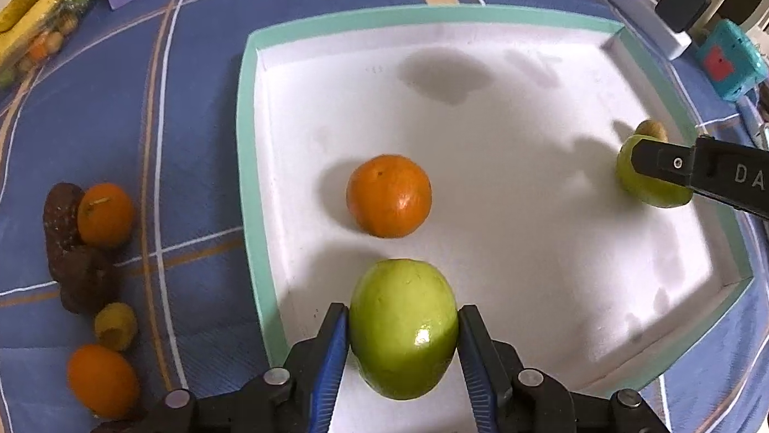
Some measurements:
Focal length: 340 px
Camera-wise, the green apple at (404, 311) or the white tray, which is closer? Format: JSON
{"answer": "green apple"}
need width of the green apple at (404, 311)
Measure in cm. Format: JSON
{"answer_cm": 3.4}
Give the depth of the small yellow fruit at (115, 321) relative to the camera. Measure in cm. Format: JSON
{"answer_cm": 11.0}
